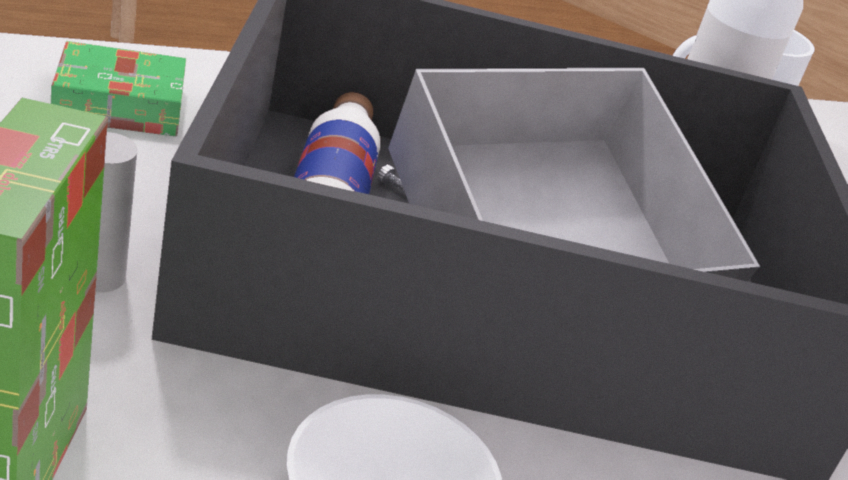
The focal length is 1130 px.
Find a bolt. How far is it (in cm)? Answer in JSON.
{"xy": [389, 177], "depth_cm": 81.8}
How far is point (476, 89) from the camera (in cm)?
75.4
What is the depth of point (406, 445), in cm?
59.8
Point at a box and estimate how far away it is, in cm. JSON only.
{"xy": [121, 86], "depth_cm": 80.5}
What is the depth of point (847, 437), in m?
0.638
